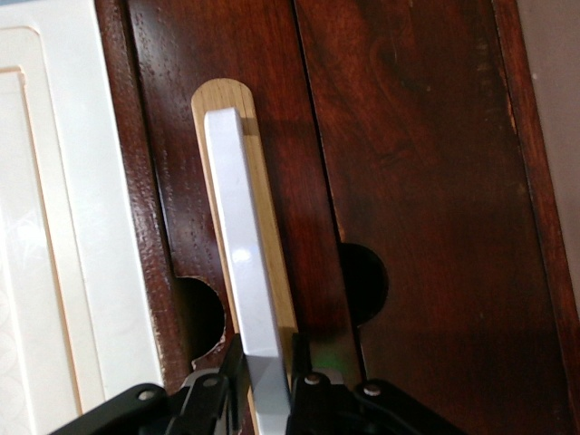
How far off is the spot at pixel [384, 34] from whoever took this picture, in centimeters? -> It's about 16.6 centimeters away.
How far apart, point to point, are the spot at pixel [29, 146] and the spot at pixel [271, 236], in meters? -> I'd say 0.123 meters.
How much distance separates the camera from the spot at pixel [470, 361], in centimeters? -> The camera is 17.1 centimeters from the spot at pixel [470, 361].
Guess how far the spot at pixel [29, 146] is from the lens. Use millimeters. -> Somewhere near 166 millimeters.
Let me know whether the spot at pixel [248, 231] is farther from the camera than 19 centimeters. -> Nope
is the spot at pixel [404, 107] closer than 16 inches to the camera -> Yep
